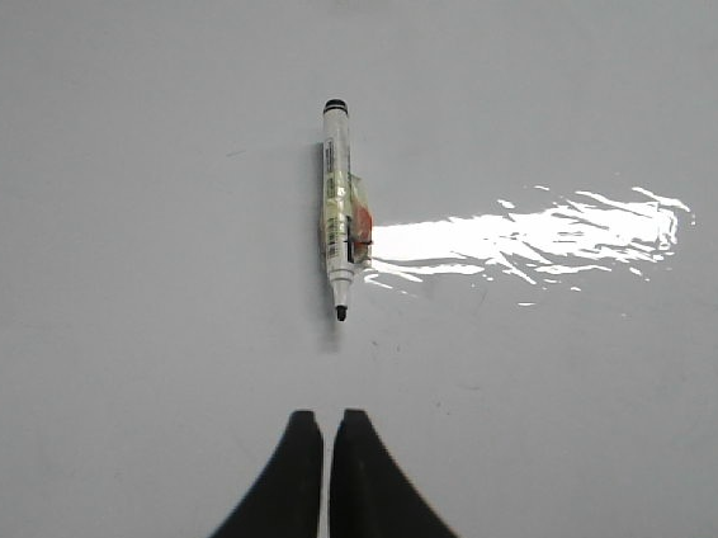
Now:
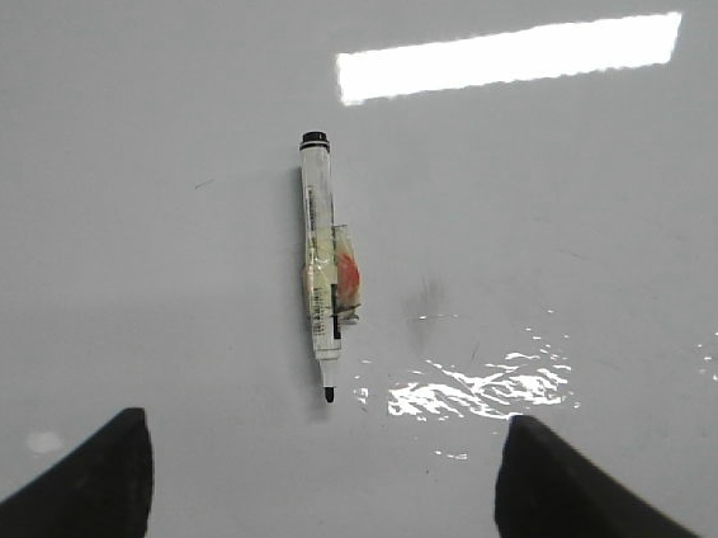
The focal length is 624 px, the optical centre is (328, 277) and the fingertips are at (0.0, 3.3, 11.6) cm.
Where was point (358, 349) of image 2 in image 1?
[371, 290]
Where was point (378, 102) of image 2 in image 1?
[394, 91]
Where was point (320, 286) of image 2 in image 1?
[336, 216]
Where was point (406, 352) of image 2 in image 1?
[419, 296]
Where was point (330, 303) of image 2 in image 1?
[345, 231]
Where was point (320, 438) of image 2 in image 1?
[331, 367]
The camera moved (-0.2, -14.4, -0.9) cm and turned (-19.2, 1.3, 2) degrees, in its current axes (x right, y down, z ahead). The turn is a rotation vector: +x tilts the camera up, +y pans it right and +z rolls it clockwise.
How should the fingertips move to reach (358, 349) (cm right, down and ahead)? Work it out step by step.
In image 1: (371, 290)
Lens distortion: small
Without the rotation = (371, 290) rotated by (19.2, -1.3, -2) degrees = (355, 73)
Parallax in y = 73 - 349 = -276 px
Pixels from centre = 73 - 277 = -204 px
Depth = (focal length × move down - pixels from centre × move ahead) / parallax = (624 × (-14.4) - (-204) × (-0.9)) / (-276) = (-8985.6 - 183.6) / (-276) = -9169.2 / (-276) = 33.2 cm
Right of the camera = (x - centre x) × depth / focal length = (358 - 328) × 33.2 / 624 = 1.6 cm
Down from the camera = (y - centre y) × depth / focal length = (349 - 277) × 33.2 / 624 = 3.8 cm
Offset = (right, down, depth) - fingertips = (1.6, 3.8, 33.2) - (0.0, 3.3, 11.6) = (1.6, 0.5, 21.6) cm
Is that point where the fingertips would close? no
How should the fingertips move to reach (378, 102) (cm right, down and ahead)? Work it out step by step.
In image 1: (394, 91)
Lens distortion: small
Without the rotation = (394, 91) rotated by (19.2, -1.3, -2) degrees = (378, -175)
Parallax in y = -175 - 102 = -277 px
Pixels from centre = -175 - 277 = -452 px
Depth = (focal length × move down - pixels from centre × move ahead) / parallax = (624 × (-14.4) - (-452) × (-0.9)) / (-277) = (-8985.6 - 406.8) / (-277) = -9392.4 / (-277) = 33.9 cm
Right of the camera = (x - centre x) × depth / focal length = (378 - 328) × 33.9 / 624 = 2.7 cm
Down from the camera = (y - centre y) × depth / focal length = (102 - 277) × 33.9 / 624 = -9.5 cm
Offset = (right, down, depth) - fingertips = (2.7, -9.5, 33.9) - (0.0, 3.3, 11.6) = (2.7, -12.8, 22.3) cm
Is that point where the fingertips would close? no
